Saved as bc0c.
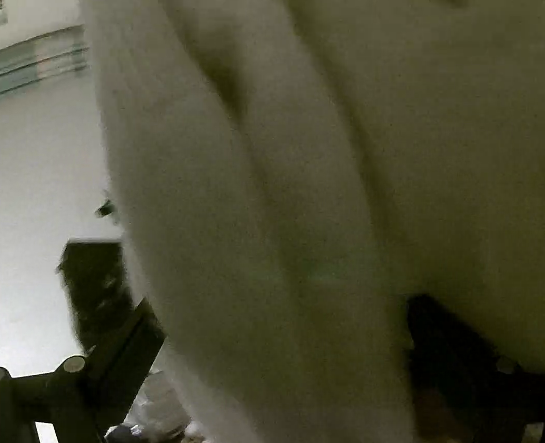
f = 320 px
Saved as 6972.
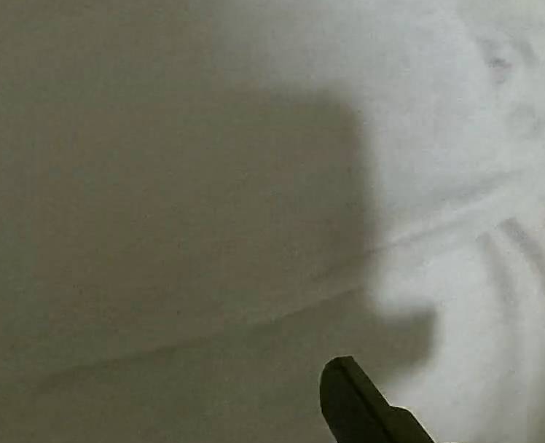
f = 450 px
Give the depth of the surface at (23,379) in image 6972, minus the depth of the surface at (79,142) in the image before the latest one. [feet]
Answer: -4.9 ft
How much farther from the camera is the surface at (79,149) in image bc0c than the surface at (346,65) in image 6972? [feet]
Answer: 4.8 ft
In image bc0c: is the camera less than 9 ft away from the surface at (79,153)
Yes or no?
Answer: yes
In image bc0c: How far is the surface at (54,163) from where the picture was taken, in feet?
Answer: 5.0 ft
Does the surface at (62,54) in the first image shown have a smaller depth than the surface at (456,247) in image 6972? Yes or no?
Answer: no
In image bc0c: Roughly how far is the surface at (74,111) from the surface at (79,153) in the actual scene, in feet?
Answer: 0.9 ft
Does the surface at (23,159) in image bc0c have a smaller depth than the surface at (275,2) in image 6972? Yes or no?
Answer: no
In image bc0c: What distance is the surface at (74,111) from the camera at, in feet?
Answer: 5.3 ft
